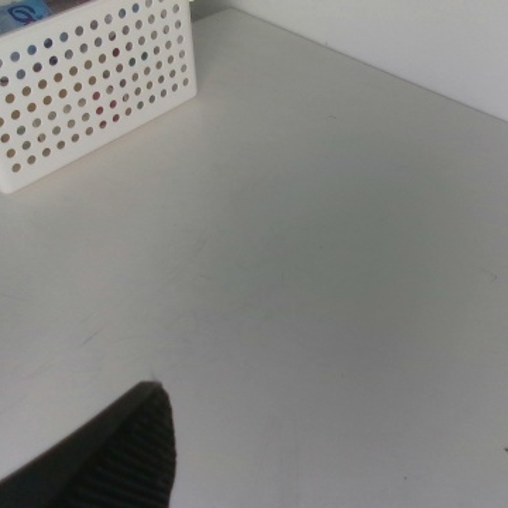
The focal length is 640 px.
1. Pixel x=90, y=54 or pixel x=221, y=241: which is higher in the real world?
pixel x=90, y=54
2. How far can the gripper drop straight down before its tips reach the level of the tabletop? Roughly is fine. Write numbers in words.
ten inches
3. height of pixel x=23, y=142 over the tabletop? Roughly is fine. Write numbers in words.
two inches
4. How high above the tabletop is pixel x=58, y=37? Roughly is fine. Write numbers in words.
five inches
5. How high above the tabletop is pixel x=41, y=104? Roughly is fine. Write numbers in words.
three inches
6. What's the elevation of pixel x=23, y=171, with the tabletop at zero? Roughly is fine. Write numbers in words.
one inch
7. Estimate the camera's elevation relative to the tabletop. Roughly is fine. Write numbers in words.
fourteen inches
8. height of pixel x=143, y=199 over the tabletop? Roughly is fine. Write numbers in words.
zero inches
